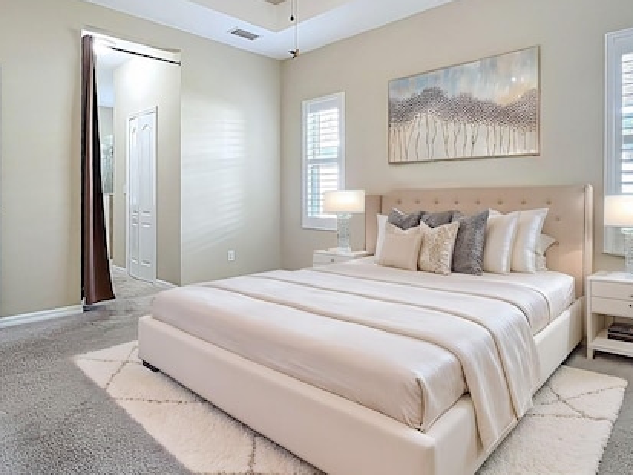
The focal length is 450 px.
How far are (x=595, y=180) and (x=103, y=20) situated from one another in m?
4.56

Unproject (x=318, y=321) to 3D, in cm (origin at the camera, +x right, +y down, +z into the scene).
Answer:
(1, 37, 212)

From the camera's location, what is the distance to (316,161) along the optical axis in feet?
18.0

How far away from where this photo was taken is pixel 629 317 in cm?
306

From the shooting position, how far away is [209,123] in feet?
16.8

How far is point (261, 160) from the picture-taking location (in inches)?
225

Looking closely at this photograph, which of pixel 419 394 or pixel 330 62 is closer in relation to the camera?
pixel 419 394

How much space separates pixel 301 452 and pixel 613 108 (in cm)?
319

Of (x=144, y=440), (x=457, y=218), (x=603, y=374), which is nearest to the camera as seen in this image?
(x=144, y=440)

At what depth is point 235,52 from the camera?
5286 mm

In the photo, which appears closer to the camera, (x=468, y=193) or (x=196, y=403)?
(x=196, y=403)

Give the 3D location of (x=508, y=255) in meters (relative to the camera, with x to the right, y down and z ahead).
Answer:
(1.39, 0.11, 3.30)

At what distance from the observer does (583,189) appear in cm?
335

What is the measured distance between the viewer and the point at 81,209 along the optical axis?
424cm

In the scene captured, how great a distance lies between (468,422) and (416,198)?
2.88 meters

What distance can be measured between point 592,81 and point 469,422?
2.89 metres

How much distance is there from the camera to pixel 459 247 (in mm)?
3355

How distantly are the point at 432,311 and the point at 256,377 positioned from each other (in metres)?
0.87

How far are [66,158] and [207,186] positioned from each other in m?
1.53

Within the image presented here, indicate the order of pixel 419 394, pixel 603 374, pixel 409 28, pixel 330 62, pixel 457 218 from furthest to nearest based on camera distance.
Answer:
pixel 330 62, pixel 409 28, pixel 457 218, pixel 603 374, pixel 419 394

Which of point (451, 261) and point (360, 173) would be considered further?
point (360, 173)

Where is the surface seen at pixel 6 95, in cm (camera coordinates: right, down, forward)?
(-263, -121, 369)

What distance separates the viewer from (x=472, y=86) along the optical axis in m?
3.94
